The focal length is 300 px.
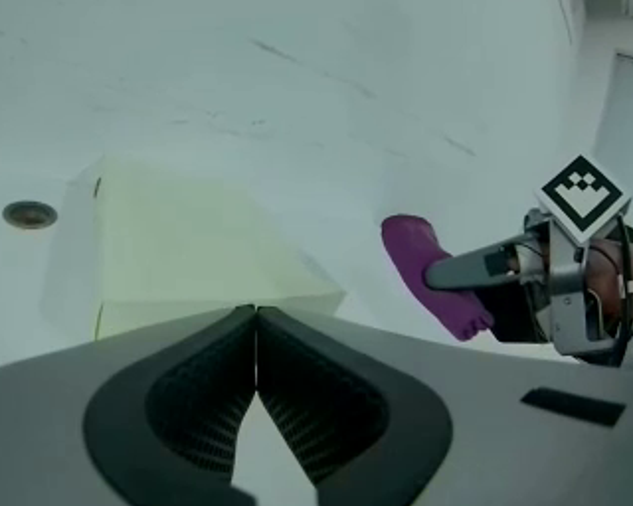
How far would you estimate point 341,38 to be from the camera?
50.7 cm

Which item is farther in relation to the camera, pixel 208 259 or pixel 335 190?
pixel 335 190

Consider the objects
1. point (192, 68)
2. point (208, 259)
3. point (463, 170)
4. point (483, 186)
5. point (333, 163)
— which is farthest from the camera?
point (483, 186)

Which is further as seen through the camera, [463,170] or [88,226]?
[463,170]

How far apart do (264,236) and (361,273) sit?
21.9 centimetres

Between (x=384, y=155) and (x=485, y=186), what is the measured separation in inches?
33.97

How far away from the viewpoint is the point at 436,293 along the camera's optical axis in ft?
0.96

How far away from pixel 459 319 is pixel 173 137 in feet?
1.53

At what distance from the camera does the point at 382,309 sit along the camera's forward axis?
0.47 meters

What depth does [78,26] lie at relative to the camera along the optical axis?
24.4 cm

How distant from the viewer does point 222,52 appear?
392mm

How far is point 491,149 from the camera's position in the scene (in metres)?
1.23

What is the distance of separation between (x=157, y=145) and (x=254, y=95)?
0.640 ft

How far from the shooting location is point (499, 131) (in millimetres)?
1203

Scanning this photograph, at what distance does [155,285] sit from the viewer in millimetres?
226

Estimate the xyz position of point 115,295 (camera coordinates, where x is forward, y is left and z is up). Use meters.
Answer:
(0.196, 0.145, -0.039)

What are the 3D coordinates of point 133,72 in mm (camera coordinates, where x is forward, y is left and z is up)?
(329, 267, 258)
